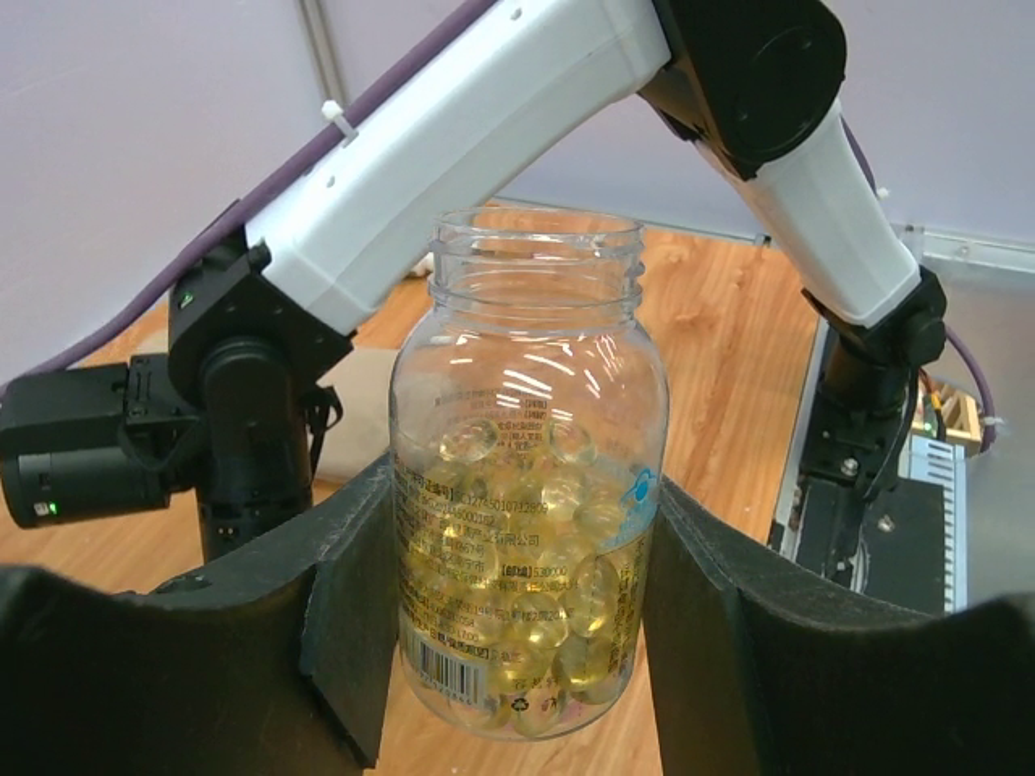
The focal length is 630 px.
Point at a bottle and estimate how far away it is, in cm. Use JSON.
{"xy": [529, 388], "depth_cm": 10.0}
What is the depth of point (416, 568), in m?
0.11
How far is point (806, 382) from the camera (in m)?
0.58
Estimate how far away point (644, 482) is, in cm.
11.0
